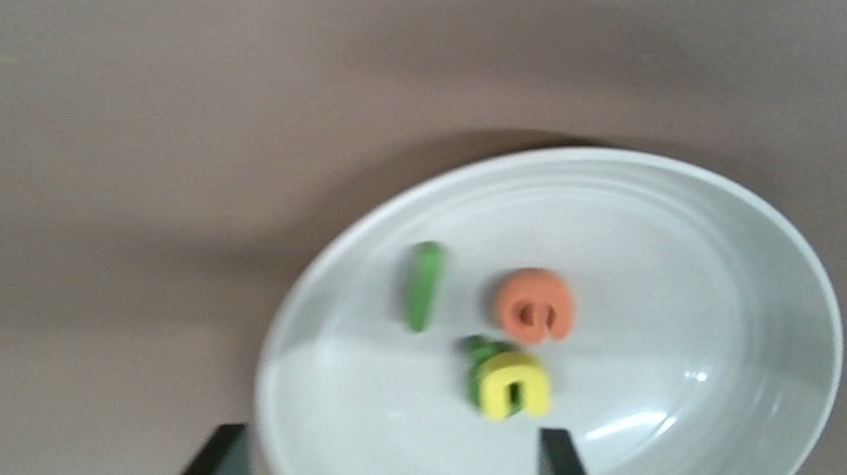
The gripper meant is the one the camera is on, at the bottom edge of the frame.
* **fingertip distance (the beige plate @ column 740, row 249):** 132 millimeters
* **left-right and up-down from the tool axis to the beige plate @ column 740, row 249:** right: 111 millimeters and up: 43 millimeters
